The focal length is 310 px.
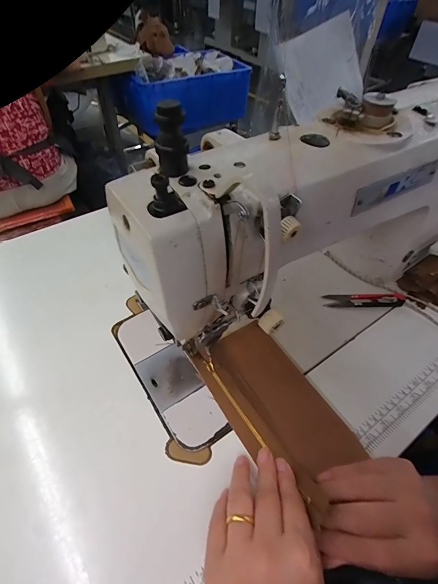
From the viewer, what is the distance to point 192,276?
0.195m

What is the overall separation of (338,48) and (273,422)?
628 mm

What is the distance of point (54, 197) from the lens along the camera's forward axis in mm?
965

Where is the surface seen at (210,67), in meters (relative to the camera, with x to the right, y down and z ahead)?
(-0.033, -0.898, 1.230)

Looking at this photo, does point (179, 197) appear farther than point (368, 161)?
No

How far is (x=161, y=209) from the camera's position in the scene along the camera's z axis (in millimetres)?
173

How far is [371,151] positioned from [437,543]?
28.5 centimetres

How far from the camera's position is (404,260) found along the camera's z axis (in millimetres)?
400

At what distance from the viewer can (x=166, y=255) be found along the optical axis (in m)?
0.177

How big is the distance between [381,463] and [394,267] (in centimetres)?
24.9

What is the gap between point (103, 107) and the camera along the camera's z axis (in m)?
1.444

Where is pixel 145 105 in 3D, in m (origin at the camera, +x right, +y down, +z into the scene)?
(-0.279, -0.707, 1.165)

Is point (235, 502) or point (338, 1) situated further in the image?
point (338, 1)

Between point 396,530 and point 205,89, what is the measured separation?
1.447 metres

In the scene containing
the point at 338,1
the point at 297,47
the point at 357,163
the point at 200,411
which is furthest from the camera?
the point at 297,47

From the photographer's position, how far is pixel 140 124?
51.15 inches

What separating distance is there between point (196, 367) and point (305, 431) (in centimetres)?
13.0

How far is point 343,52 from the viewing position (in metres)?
0.548

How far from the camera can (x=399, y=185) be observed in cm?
26.0

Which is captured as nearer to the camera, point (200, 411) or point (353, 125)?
point (353, 125)

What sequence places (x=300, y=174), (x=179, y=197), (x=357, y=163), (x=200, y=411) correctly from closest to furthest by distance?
(x=179, y=197)
(x=300, y=174)
(x=357, y=163)
(x=200, y=411)

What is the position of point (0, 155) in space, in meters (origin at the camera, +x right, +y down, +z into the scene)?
(-0.569, -0.354, 0.799)

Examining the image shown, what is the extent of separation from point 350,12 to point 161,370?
65.3 centimetres
